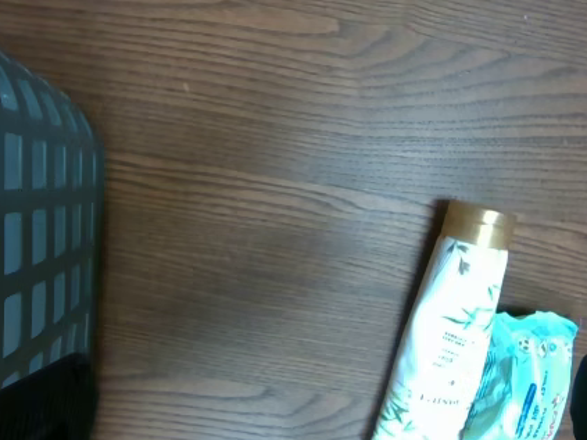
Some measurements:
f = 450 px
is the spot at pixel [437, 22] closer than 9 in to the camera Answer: No
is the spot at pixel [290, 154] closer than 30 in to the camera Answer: Yes
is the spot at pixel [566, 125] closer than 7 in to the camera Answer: No
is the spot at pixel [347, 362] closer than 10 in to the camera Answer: No
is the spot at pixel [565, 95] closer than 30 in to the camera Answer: Yes
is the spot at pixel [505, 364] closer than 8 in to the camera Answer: No
